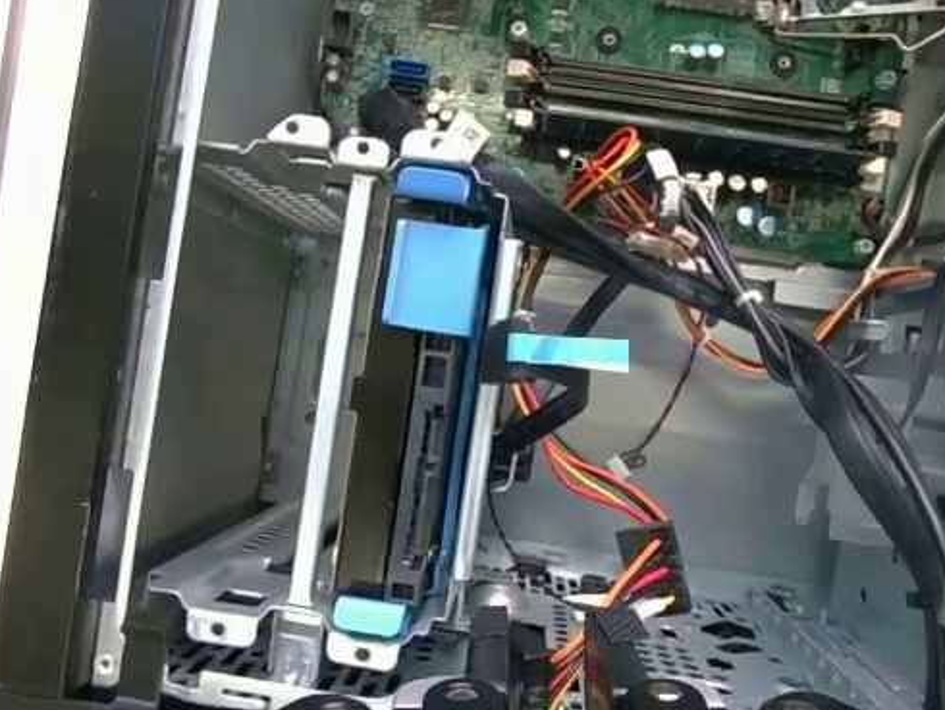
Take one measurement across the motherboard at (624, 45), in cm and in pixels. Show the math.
True size: about 24.2 cm
Endpoints: (333, 16), (901, 73)
Size in the image = sqrt((901 - 333)^2 + (73 - 16)^2) = 571 px
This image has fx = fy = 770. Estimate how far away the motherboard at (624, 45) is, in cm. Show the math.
Distance = focal length * true size / size in the image = 770 * 24.2 / 571 = 32.6 cm
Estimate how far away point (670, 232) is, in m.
0.272
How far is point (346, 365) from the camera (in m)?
0.191
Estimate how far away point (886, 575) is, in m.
0.282
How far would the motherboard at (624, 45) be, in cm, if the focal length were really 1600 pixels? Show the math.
Distance = focal length * true size / size in the image = 1600 * 24.2 / 571 = 67.8 cm
